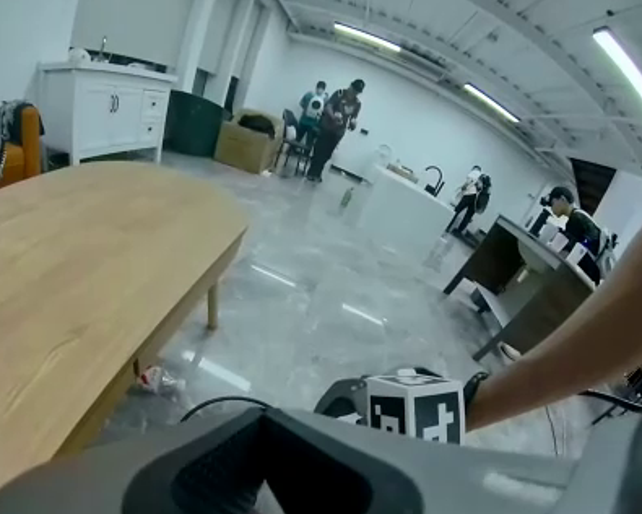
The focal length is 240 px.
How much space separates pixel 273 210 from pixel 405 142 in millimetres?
4212

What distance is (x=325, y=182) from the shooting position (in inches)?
144.96

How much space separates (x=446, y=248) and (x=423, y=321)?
2433mm

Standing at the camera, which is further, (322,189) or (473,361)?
(322,189)

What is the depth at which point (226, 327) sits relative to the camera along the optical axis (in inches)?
31.05

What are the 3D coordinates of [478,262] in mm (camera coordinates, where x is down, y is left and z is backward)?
(18, -1221, -1844)

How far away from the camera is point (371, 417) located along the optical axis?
0.685ft

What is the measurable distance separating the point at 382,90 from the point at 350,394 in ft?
18.596

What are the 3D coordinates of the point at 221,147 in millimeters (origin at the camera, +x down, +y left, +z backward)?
(-1250, 1041, -2508)

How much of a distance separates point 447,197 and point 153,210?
590.0cm

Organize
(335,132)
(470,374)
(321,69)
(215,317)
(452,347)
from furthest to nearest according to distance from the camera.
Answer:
(321,69), (335,132), (452,347), (470,374), (215,317)

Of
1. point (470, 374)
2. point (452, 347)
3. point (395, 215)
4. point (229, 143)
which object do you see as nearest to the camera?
point (470, 374)

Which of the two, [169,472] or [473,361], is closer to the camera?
[169,472]

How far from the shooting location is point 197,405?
1.670 ft

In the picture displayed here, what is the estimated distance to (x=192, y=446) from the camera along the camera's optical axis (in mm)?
58

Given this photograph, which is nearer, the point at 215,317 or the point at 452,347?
the point at 215,317

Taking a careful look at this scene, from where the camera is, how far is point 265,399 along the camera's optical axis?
0.635m

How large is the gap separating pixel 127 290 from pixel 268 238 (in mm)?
1274

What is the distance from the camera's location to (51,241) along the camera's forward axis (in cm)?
21.4

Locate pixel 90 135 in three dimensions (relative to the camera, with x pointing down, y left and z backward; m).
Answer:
(-0.867, 1.427, -1.110)

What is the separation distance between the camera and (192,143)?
237.2 cm

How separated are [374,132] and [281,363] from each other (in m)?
5.245

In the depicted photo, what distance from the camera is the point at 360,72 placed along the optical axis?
14.710 feet
